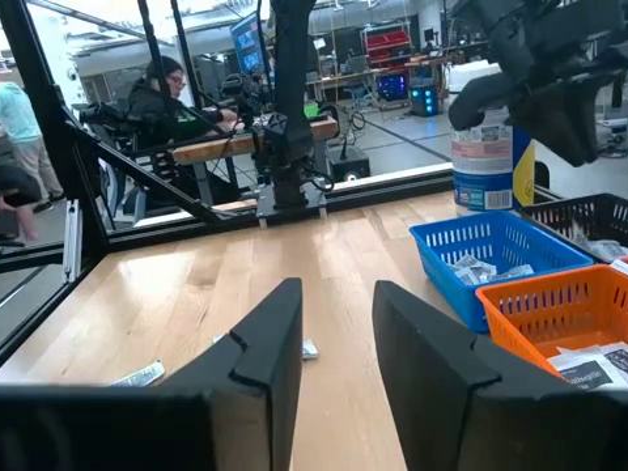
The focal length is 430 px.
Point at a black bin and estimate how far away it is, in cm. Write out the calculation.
Location: (611, 217)
Opposite edges: (616, 239), (623, 198)
Apparent size = sqrt((623 - 616)^2 + (239 - 198)^2) = 42 px
True size ≈ 4.8 cm
Depth = focal length * true size / apparent size = 430 * 4.8 / 42 = 49.1 cm
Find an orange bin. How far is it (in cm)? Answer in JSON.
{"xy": [580, 308], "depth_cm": 36.3}
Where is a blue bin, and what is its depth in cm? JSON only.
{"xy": [492, 236], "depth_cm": 50.4}
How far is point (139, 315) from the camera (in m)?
0.527
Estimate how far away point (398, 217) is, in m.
0.699
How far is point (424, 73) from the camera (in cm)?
440.4
